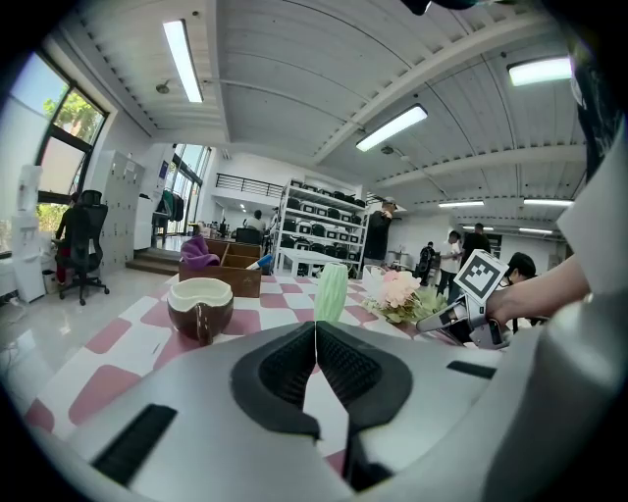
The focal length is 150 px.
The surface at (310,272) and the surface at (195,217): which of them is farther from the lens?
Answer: The surface at (195,217).
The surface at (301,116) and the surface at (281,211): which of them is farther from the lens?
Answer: The surface at (281,211).
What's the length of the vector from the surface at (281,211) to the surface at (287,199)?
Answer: 0.9 ft.
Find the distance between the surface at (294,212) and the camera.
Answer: 8.8 ft.
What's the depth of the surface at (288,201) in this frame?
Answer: 8.6 ft.
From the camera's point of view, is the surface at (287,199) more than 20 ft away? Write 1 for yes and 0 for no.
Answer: 0
